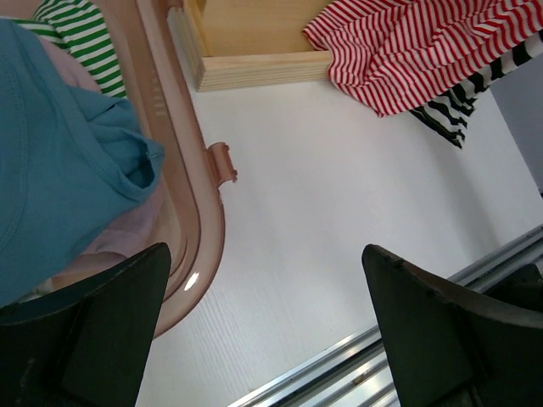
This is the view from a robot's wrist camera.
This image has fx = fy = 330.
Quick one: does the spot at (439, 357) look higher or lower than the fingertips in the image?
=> lower
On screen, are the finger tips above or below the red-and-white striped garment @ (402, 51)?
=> below
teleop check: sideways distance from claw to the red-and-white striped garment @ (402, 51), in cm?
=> right: 18.5 centimetres
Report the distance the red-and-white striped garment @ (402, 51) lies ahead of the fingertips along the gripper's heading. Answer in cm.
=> 39.3 centimetres
